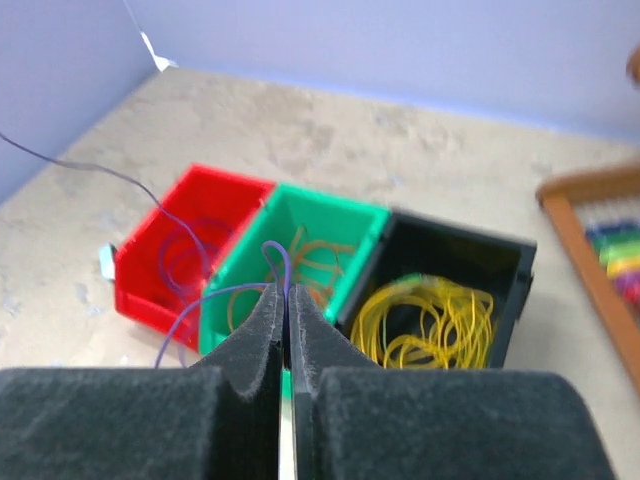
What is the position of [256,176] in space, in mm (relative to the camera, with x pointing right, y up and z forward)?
(-86, 85, 583)

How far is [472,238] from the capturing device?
36.3 centimetres

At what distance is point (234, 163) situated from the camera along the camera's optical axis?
60.8 cm

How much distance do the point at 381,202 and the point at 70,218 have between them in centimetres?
44.2

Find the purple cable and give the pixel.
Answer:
(190, 251)

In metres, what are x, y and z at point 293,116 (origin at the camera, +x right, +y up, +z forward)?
(-0.041, 0.184, 0.650)

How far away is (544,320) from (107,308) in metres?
0.455

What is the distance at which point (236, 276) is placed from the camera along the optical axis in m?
0.399

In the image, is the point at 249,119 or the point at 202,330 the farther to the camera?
the point at 249,119

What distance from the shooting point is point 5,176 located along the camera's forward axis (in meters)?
0.695

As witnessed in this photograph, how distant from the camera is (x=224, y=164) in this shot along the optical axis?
610 mm

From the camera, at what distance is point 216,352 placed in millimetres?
86

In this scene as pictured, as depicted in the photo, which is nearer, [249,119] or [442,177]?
[442,177]

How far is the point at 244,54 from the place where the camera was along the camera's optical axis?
2.389 feet

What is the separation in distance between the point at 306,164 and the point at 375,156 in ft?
0.295

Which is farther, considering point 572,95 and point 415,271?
point 572,95

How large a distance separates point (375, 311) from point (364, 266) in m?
0.038

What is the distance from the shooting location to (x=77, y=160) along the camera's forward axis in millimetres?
692
